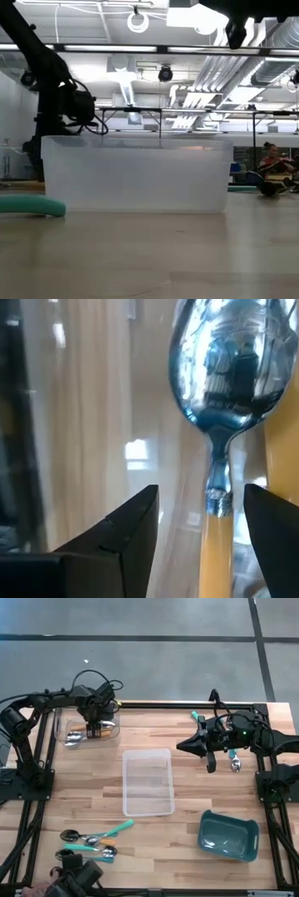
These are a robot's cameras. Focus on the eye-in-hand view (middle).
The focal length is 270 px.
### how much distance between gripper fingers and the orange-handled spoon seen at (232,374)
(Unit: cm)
5.2 centimeters

